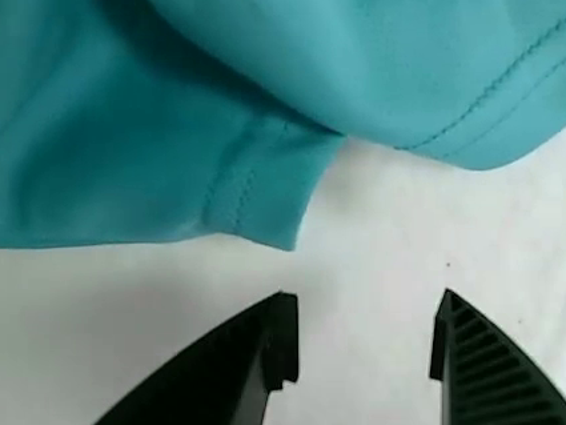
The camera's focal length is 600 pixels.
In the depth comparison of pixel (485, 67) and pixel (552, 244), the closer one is pixel (485, 67).
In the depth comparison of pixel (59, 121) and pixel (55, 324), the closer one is pixel (59, 121).
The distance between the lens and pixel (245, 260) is 16 cm.
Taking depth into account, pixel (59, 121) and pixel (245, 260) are 6 cm apart.
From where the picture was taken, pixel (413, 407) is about 16 cm away.
